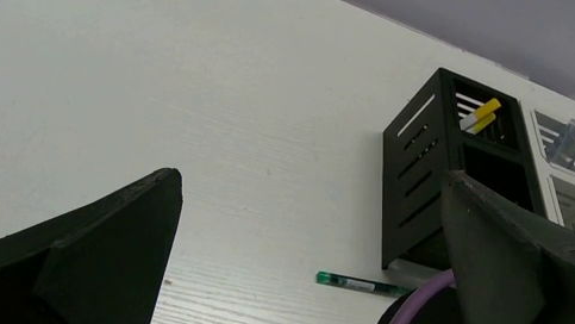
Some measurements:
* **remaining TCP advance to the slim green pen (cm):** 9
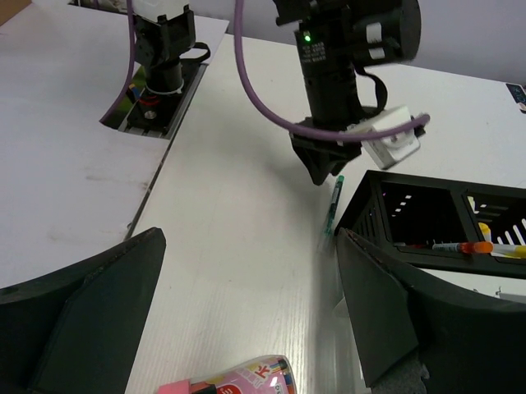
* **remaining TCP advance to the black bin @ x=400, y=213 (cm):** 15
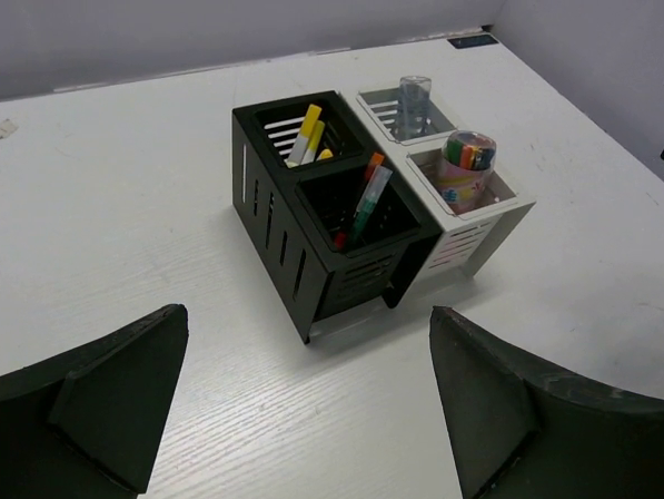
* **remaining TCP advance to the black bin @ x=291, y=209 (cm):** 17
